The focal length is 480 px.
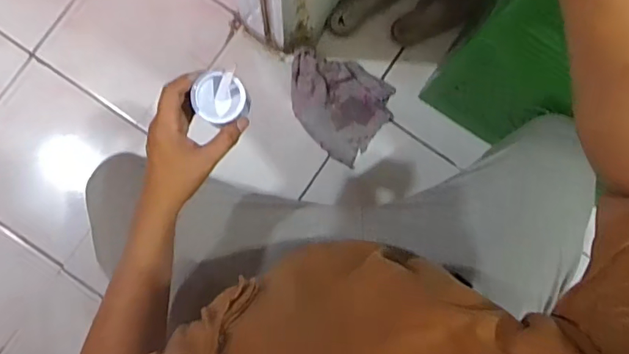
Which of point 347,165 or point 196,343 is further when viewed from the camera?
point 347,165

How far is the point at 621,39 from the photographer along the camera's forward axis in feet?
0.923

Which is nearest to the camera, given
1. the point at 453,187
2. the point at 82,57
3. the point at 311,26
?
the point at 453,187

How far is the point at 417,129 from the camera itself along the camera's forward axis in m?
1.169

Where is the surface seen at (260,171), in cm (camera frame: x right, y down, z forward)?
(-10.8, -1.0, 97.1)

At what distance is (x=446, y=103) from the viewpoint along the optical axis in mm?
919

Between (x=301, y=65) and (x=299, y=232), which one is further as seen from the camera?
(x=301, y=65)

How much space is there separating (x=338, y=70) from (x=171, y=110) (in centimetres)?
49.8

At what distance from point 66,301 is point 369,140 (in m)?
0.679

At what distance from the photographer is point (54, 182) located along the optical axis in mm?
972

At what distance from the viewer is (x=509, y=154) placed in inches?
25.22

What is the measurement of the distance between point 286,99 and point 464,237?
1.603 feet

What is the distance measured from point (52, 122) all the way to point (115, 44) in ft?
0.684

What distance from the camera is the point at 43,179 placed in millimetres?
971

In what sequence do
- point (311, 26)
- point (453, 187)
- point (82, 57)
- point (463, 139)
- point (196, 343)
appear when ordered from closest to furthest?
point (196, 343) < point (453, 187) < point (311, 26) < point (82, 57) < point (463, 139)

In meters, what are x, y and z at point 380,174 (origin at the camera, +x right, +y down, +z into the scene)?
(0.133, -0.006, 0.973)

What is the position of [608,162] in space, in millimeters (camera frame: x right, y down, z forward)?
(224, -11, 369)

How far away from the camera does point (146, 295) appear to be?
1.682 ft

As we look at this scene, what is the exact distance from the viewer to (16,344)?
0.968 meters

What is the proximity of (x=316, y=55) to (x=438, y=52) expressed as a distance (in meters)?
0.326

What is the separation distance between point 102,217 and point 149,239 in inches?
9.30

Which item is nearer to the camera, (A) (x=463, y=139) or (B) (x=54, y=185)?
(B) (x=54, y=185)

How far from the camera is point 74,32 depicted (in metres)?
0.989
